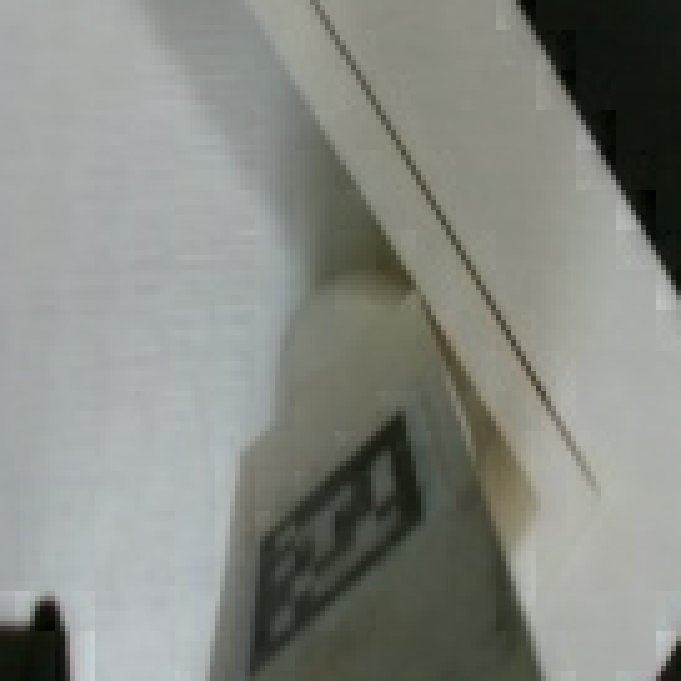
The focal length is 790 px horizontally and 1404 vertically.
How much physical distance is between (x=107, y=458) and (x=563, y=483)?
0.082 meters

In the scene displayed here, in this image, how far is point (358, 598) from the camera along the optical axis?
0.254 ft

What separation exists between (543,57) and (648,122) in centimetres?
4.1

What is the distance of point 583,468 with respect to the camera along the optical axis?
12.6 cm

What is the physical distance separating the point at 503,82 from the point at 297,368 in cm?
4.7

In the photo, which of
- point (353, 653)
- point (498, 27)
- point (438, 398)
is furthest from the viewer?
point (498, 27)

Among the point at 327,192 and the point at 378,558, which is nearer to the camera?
the point at 378,558

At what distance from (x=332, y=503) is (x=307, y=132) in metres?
0.058

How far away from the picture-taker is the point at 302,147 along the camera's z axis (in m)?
0.142

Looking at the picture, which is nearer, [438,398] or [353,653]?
[353,653]

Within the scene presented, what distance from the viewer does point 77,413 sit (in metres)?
0.147

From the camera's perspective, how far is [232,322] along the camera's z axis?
0.146 m

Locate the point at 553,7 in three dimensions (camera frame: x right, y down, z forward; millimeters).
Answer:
(39, -34, 142)

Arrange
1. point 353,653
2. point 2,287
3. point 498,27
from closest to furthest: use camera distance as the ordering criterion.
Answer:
point 353,653
point 498,27
point 2,287

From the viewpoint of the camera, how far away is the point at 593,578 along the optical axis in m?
0.129

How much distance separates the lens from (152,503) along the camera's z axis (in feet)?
0.492

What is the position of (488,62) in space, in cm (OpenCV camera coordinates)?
(2.2, -2.3, 11.5)

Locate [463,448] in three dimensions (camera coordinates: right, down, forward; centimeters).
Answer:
(1.3, 0.6, 8.3)

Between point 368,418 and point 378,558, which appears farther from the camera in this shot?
point 368,418

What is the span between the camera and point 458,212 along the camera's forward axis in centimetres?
11.9

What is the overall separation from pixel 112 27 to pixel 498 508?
80 millimetres

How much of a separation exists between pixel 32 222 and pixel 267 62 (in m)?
0.045

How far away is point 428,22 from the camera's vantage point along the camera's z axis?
11.4 cm
